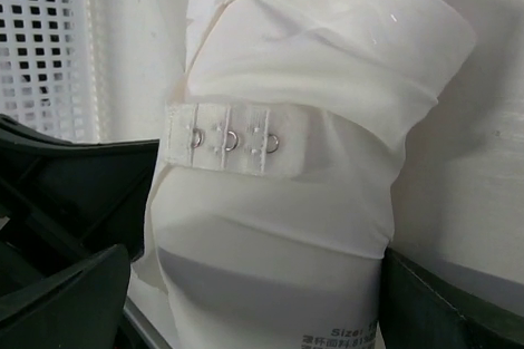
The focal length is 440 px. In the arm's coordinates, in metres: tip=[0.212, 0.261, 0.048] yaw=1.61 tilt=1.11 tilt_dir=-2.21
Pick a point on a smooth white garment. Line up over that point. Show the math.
Smooth white garment: pixel (267, 262)
Going straight down, the gripper lands at: (249, 256)
Offset right in the image ≈ 0.026 m
Offset up in the image ≈ 0.010 m
Image right, in the arm's axes = (cos(yaw), sin(yaw)) = (cos(1.61), sin(1.61)) = (-0.039, 0.999)
Image up, in the arm's axes = (-sin(yaw), cos(yaw)) = (-0.999, -0.039)
Move = offset right × image right + offset up × image up = 0.026 × (-0.039, 0.999) + 0.010 × (-0.999, -0.039) = (-0.011, 0.026) m
Target = tip + move = (0.212, 0.261) + (-0.011, 0.026) = (0.201, 0.287) m
Length of the move = √((-0.011)² + 0.026²) = 0.028 m
Already lined up (within 0.02 m)? 0.028 ≥ 0.02, so no
